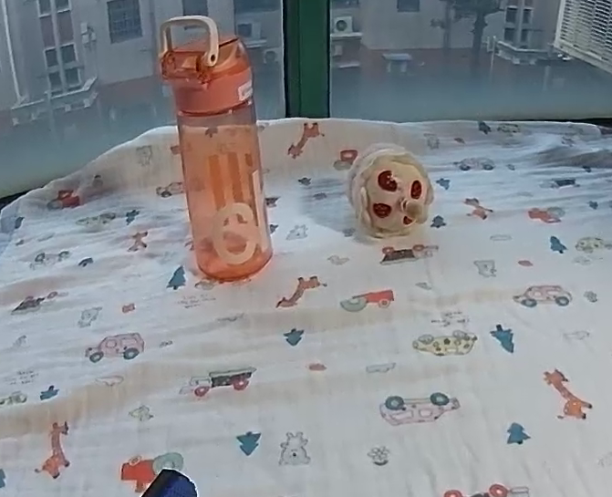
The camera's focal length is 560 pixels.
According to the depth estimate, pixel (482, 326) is 438 millimeters from the camera.
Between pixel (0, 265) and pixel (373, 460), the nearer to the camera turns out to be pixel (373, 460).
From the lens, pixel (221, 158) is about 465 millimeters away.
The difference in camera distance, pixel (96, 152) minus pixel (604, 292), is 248 millimeters.
